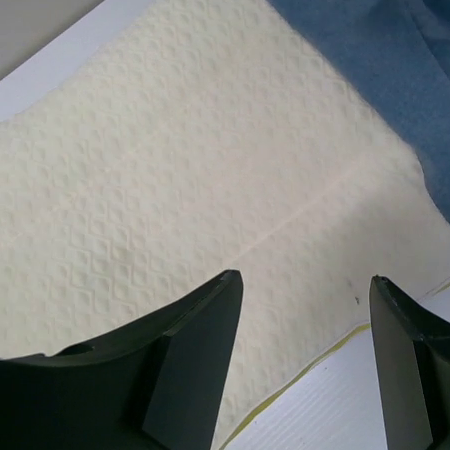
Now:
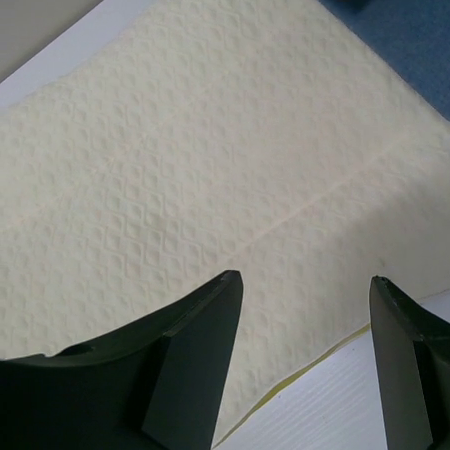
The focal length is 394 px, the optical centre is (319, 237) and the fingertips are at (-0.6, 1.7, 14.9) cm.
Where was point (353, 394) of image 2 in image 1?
[329, 412]
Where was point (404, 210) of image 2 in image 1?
[366, 231]
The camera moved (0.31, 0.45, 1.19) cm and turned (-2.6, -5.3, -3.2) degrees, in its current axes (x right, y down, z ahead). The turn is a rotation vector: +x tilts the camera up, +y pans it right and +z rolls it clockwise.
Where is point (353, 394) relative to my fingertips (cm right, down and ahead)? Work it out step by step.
Same point in image 1: (329, 412)
Lens distortion: small
Corrected for the turn = (329, 412) rotated by (2.6, 5.3, 3.2) degrees = (356, 393)
Parallax in x = 356 − 353 = 3 px, too small to triangulate
Depth by eye ≈ 33.9 cm
Right of the camera = (x − centre x) × depth ÷ focal length = (353 − 319) × 33.9 ÷ 394 = 2.9 cm
Down from the camera = (y − centre y) × depth ÷ focal length = (394 − 237) × 33.9 ÷ 394 = 13.5 cm
From the fingertips = (right, down, depth) − fingertips = (2.9, 13.5, 33.9) − (-0.6, 1.7, 14.9) = (3.5, 11.8, 19.0) cm
Between the fingers? no
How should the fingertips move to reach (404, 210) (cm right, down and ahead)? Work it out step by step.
Same point in image 1: (366, 231)
Lens distortion: small
Corrected for the turn = (366, 231) rotated by (2.6, 5.3, 3.2) degrees = (404, 217)
Parallax in y = 217 − 210 = 7 px, too small to triangulate
Depth by eye ≈ 26.4 cm
Right of the camera = (x − centre x) × depth ÷ focal length = (404 − 319) × 26.4 ÷ 394 = 5.7 cm
Down from the camera = (y − centre y) × depth ÷ focal length = (210 − 237) × 26.4 ÷ 394 = -1.8 cm
From the fingertips = (right, down, depth) − fingertips = (5.7, -1.8, 26.4) − (-0.6, 1.7, 14.9) = (6.3, -3.5, 11.5) cm
Between the fingers? no
